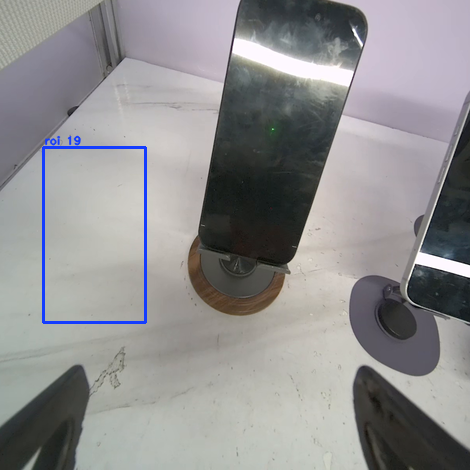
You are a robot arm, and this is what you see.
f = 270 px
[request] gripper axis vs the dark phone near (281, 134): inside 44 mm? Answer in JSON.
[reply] {"value": false}
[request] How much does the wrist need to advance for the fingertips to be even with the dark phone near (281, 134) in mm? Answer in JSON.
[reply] {"value_mm": 108}
